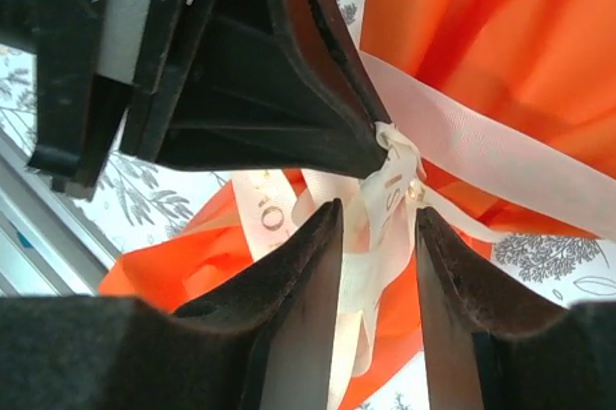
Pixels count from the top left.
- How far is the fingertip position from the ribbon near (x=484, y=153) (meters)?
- About 0.054 meters
